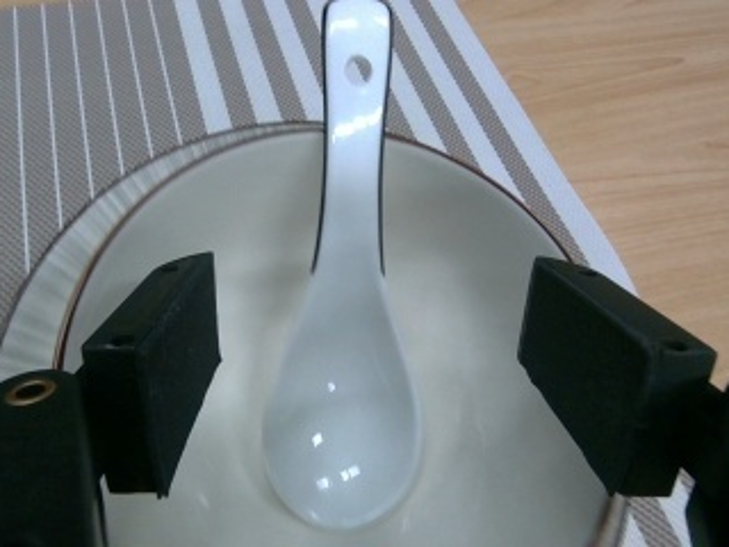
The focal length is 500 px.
Could you figure out which of the surface at (226,162) and the surface at (568,153) is farther away?
A. the surface at (568,153)
B. the surface at (226,162)
Answer:
A. the surface at (568,153)
Camera distance of the surface at (661,249)?
A. 221 mm
B. 124 mm
C. 704 mm
D. 395 mm
Answer:
A. 221 mm
Any idea how far the surface at (689,51) is from the surface at (511,140)?
A. 236 mm
B. 78 mm
C. 136 mm
Answer:
C. 136 mm
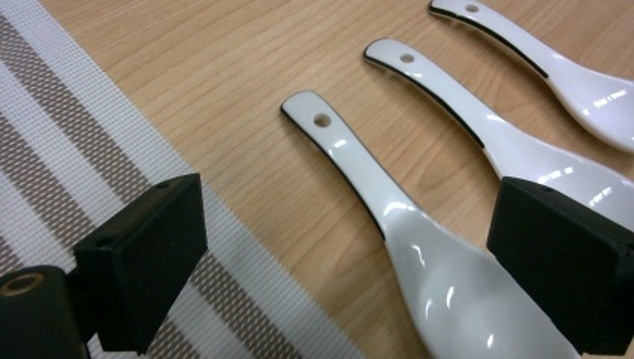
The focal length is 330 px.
Could you figure out which of the surface at (196,124) and the surface at (458,54) is farther away?
A. the surface at (196,124)
B. the surface at (458,54)
Answer:
B. the surface at (458,54)
Camera distance of the surface at (96,30)?
A. 226 mm
B. 140 mm
Answer:
B. 140 mm
Any idea how far the surface at (356,94) is from the surface at (96,30)?
A. 117 mm
B. 210 mm
Answer:
A. 117 mm
